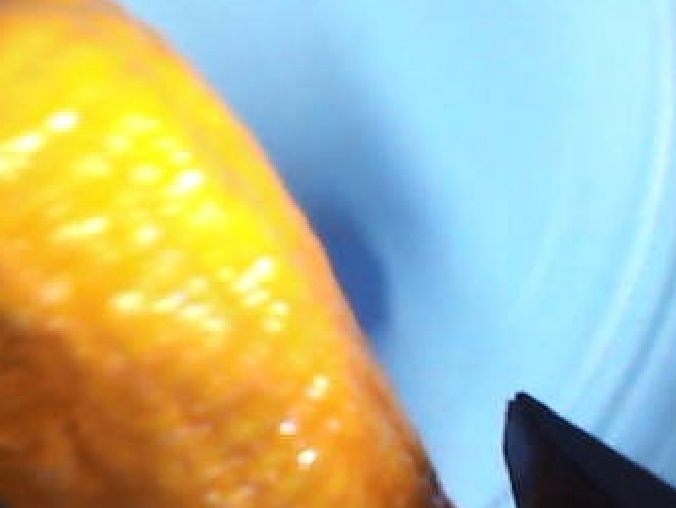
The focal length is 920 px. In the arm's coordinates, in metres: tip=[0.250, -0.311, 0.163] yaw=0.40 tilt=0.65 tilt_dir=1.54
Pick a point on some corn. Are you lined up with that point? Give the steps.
Corn: at (104, 324)
Going straight down, the gripper lands at: (270, 424)
Gap right in the image ≈ -0.027 m
Gap up in the image ≈ 0.009 m
Image right, in the arm's axes = (cos(yaw), sin(yaw)) = (cos(0.40), sin(0.40)) = (0.921, 0.389)
Image up, in the arm's axes = (-sin(yaw), cos(yaw)) = (-0.389, 0.921)
Move = gap right × image right + gap up × image up = -0.027 × (0.921, 0.389) + 0.009 × (-0.389, 0.921) = (-0.028, -0.002) m
New position = tip + move = (0.250, -0.311) + (-0.028, -0.002) = (0.222, -0.313) m
Distance to move = √((-0.028)² + (-0.002)²) = 0.028 m
Lined up (within 0.02 m)? 0.028 ≥ 0.02, so no
